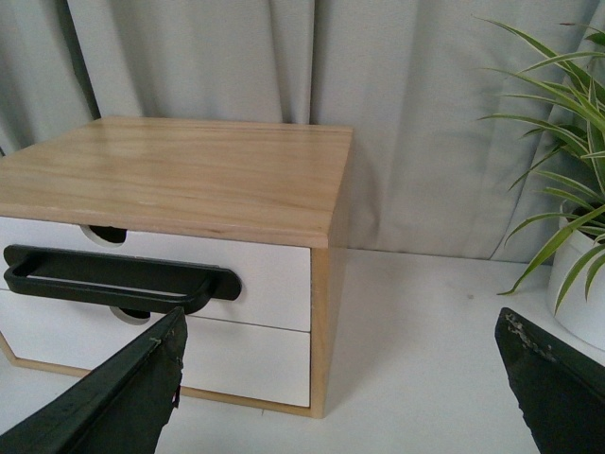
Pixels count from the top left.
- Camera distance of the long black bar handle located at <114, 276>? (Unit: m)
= 0.293
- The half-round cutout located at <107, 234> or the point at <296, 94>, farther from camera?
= point at <296, 94>
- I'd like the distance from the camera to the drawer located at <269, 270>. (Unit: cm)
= 27.4
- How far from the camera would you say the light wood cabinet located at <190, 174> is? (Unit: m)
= 0.344
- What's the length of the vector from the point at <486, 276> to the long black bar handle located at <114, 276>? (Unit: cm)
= 48.9
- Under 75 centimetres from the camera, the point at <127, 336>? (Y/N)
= Y
